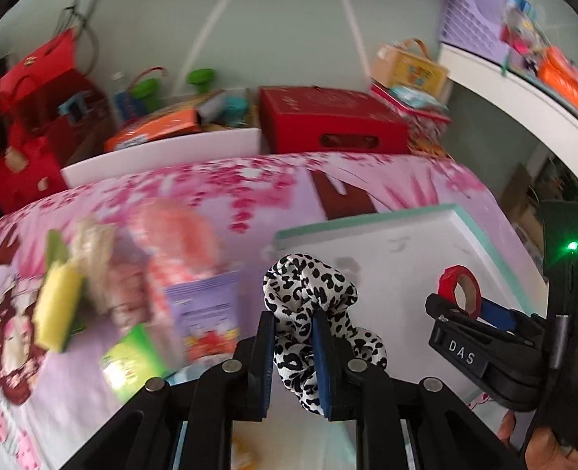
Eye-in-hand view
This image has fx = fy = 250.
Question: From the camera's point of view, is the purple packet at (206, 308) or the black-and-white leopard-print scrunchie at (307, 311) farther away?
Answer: The purple packet

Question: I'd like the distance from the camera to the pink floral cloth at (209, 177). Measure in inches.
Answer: Roughly 14.5 inches

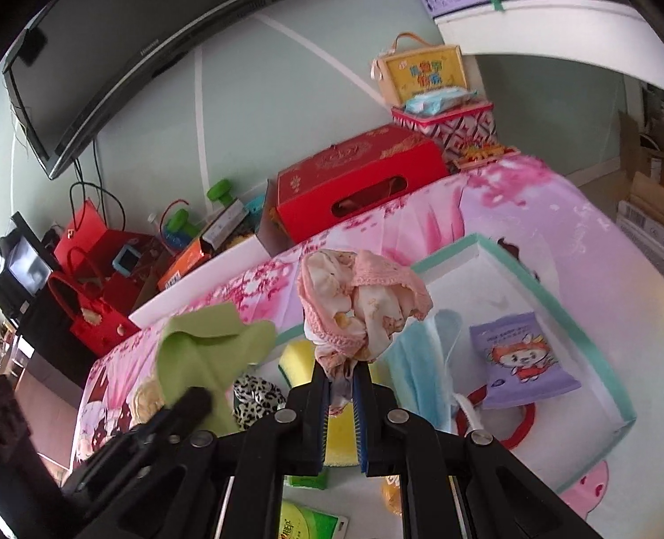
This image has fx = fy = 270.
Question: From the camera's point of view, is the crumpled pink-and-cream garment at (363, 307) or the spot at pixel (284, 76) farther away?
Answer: The spot at pixel (284, 76)

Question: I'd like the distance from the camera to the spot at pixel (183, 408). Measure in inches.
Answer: Roughly 4.9 inches

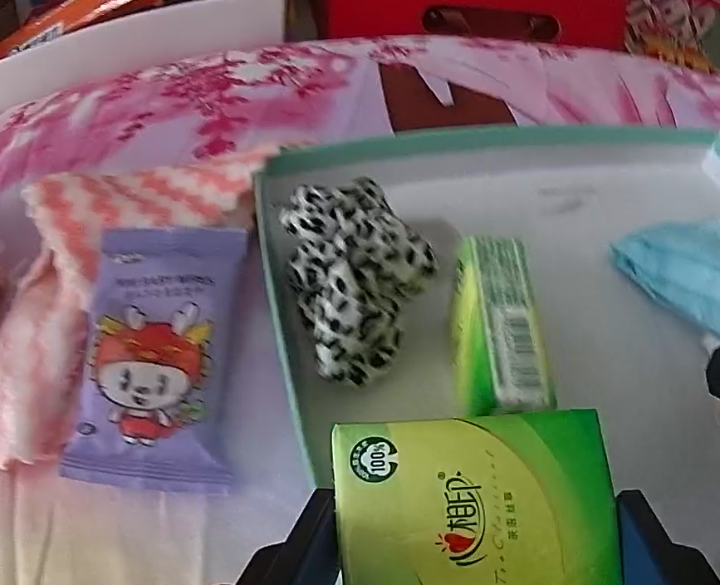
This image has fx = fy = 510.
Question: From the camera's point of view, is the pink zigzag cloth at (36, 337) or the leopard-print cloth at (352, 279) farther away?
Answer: The pink zigzag cloth

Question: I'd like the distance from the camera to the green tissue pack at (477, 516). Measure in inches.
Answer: Roughly 3.9 inches

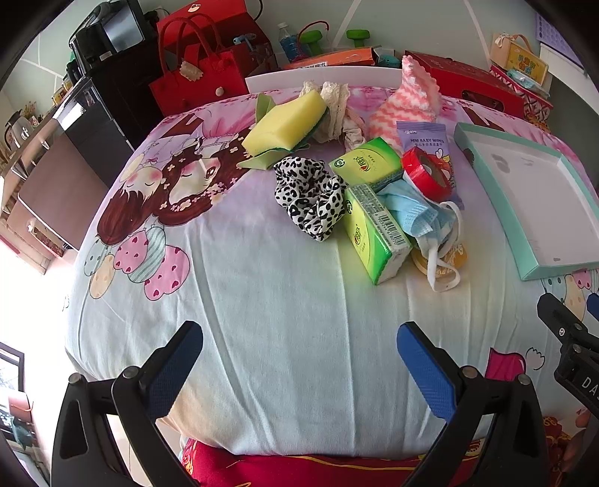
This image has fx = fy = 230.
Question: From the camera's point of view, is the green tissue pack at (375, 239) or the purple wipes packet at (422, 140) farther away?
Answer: The purple wipes packet

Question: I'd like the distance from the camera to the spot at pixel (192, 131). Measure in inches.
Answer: Roughly 14.1 inches

